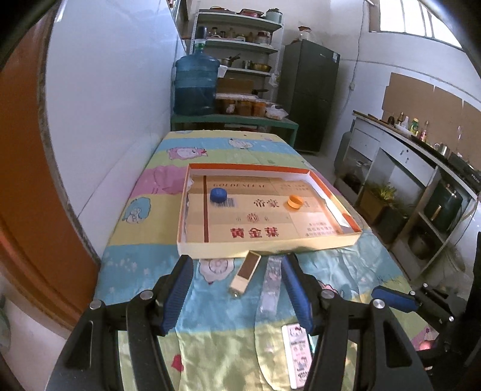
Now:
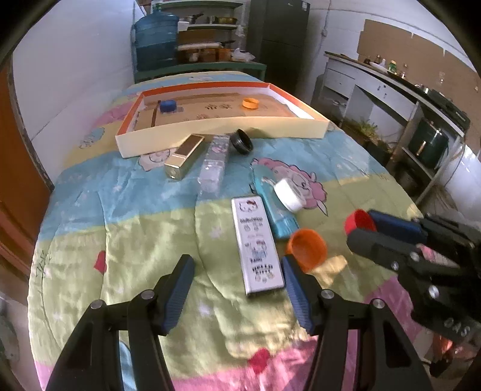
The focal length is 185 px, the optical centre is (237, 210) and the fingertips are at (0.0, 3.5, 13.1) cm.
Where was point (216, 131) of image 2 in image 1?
[270, 249]
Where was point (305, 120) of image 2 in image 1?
[342, 231]
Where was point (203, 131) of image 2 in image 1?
[259, 249]
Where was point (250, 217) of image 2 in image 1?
[297, 341]
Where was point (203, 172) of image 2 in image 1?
[263, 301]
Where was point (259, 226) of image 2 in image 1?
[303, 347]
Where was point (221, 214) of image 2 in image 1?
[274, 333]
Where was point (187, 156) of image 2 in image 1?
[248, 280]
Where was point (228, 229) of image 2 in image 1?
[279, 345]
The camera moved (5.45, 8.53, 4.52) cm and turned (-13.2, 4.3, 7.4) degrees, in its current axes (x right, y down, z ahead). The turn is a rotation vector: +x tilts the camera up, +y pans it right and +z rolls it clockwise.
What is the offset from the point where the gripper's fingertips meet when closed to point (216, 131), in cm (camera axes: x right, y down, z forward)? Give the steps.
Same point in image 1: (270, 249)
Lens distortion: too large to triangulate
Depth by eye ≈ 20.5 cm
Right of the camera ≈ -2.6 cm
Down from the camera ≈ -9.3 cm
From the fingertips = (right, down, depth) - fingertips = (-2.6, -9.3, 20.5) - (0.0, 3.5, 13.1) = (-2.6, -12.8, 7.4) cm
Between the fingers? no
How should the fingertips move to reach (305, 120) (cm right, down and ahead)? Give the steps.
Same point in image 1: (342, 231)
Lens distortion: too large to triangulate
Depth by eye ≈ 22.5 cm
Right of the camera ≈ 9.5 cm
Down from the camera ≈ -12.6 cm
From the fingertips = (right, down, depth) - fingertips = (9.5, -12.6, 22.5) - (0.0, 3.5, 13.1) = (9.5, -16.1, 9.4) cm
Between the fingers? no
